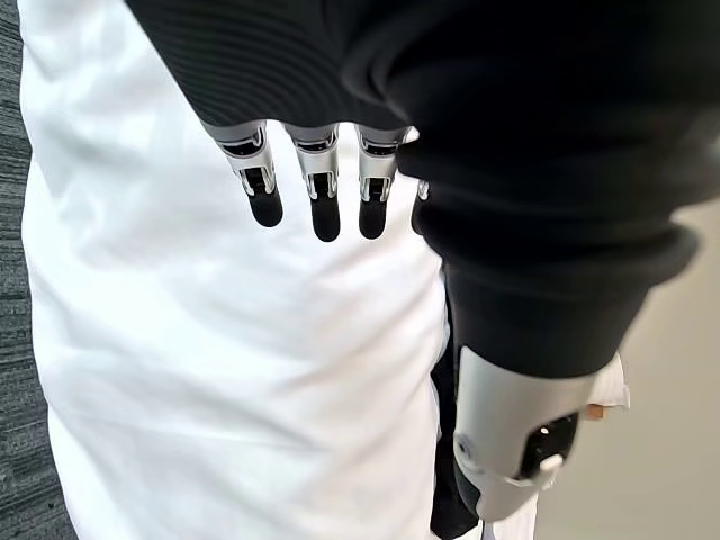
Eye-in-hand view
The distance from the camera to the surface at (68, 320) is 0.28 m.
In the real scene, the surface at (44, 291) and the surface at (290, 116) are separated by 0.31 m, point to point.
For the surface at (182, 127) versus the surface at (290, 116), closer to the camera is the surface at (290, 116).
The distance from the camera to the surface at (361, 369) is 0.28 m.
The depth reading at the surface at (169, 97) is 0.28 m.
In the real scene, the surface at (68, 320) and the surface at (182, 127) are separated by 0.18 m, point to point.
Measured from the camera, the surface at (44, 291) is 0.28 m away.
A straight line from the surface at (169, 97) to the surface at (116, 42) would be 0.06 m long.
